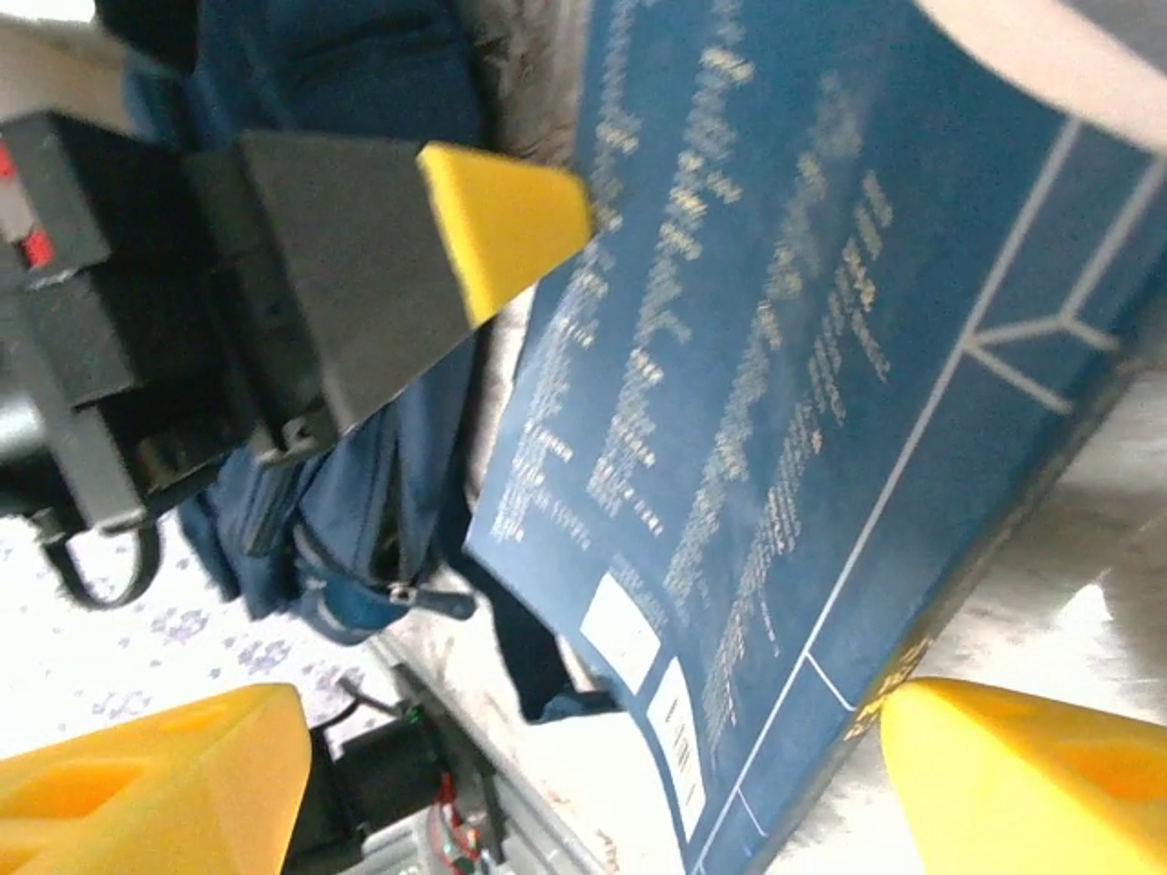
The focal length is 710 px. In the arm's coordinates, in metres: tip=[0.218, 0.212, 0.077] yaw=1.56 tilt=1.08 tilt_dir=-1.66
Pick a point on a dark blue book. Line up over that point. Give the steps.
Dark blue book: at (865, 296)
Spot straight below the gripper: (891, 587)
Error right in the picture ≈ -0.014 m
Error up in the picture ≈ 0.047 m
Picture right, in the arm's axes = (cos(yaw), sin(yaw)) = (cos(1.56), sin(1.56)) = (0.011, 1.000)
Picture up, in the arm's axes = (-sin(yaw), cos(yaw)) = (-1.000, 0.011)
Move = error right * picture right + error up * picture up = -0.014 * (0.011, 1.000) + 0.047 * (-1.000, 0.011) = (-0.047, -0.013) m
Target = tip + move = (0.218, 0.212) + (-0.047, -0.013) = (0.171, 0.199) m
Distance to move = sqrt((-0.047)^2 + (-0.013)^2) = 0.049 m
Lined up before moving (within 0.02 m)? 0.049 >= 0.02, so no
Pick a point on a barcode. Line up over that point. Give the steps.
Barcode: at (670, 710)
Spot straight below the gripper: (891, 587)
Error right in the picture ≈ -0.055 m
Error up in the picture ≈ -0.070 m
Picture right, in the arm's axes = (cos(yaw), sin(yaw)) = (cos(1.56), sin(1.56)) = (0.011, 1.000)
Picture up, in the arm's axes = (-sin(yaw), cos(yaw)) = (-1.000, 0.011)
Move = error right * picture right + error up * picture up = -0.055 * (0.011, 1.000) + (-0.070) * (-1.000, 0.011) = (0.069, -0.056) m
Target = tip + move = (0.218, 0.212) + (0.069, -0.056) = (0.287, 0.156) m
Distance to move = sqrt(0.069^2 + (-0.056)^2) = 0.089 m
Lined up before moving (within 0.02 m)? 0.089 >= 0.02, so no
